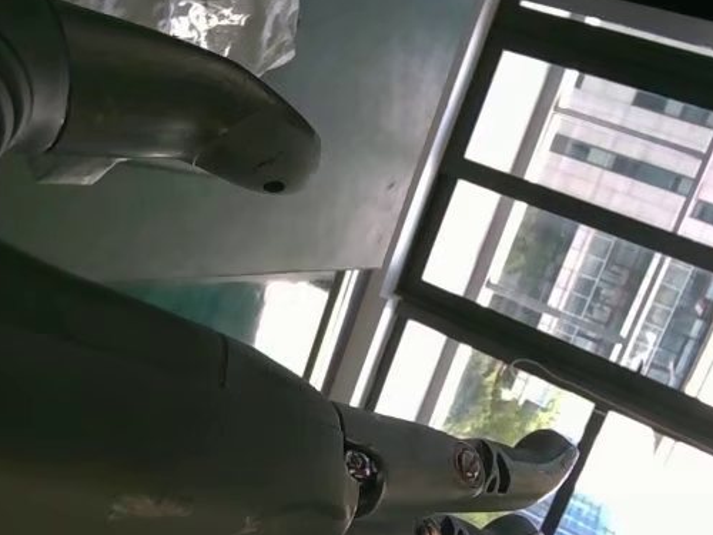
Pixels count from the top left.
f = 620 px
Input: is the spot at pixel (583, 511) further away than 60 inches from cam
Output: Yes
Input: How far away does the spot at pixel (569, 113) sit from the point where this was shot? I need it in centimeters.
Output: 237.9 centimeters
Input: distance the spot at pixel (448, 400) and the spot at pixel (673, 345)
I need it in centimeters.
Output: 93.2 centimeters
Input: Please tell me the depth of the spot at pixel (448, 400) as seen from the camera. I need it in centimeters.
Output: 259.8 centimeters
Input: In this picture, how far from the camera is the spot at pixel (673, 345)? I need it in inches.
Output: 86.3 inches
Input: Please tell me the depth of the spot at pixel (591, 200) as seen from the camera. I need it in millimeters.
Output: 2352 millimeters
